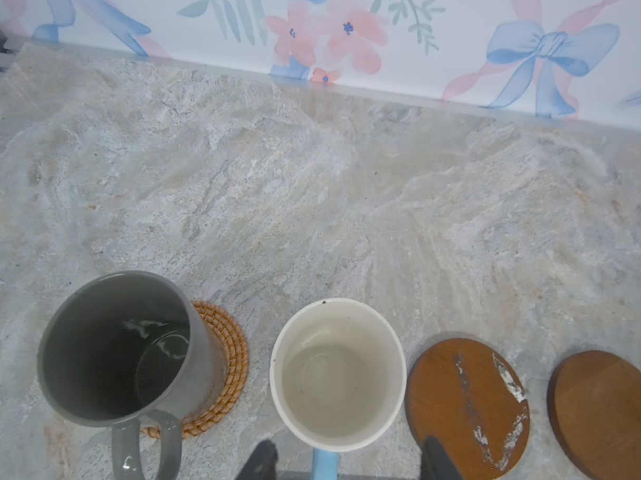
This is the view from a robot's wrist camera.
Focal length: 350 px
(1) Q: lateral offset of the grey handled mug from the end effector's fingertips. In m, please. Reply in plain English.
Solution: Roughly 0.160 m to the left for the grey handled mug.
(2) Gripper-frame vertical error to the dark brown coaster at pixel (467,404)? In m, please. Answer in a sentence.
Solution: The up/down move of the end effector in its own frame that lines it up with the dark brown coaster at pixel (467,404) is 0.158 m down.
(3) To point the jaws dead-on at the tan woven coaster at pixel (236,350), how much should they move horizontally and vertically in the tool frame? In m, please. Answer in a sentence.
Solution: To line the gripper up with the tan woven coaster at pixel (236,350) in its own frame, it should move 0.090 m to the left and 0.121 m down.
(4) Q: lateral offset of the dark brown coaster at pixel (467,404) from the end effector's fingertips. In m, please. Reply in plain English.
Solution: Roughly 0.112 m to the right for the dark brown coaster at pixel (467,404).
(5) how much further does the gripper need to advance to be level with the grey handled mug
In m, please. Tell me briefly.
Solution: Roughly 0.153 m ahead of the tips.
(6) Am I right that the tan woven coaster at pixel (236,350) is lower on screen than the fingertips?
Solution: No.
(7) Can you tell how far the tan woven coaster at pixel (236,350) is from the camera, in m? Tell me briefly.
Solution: 0.312 m or so.
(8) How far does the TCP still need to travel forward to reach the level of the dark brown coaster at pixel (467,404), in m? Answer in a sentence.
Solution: That'd be 0.159 m.
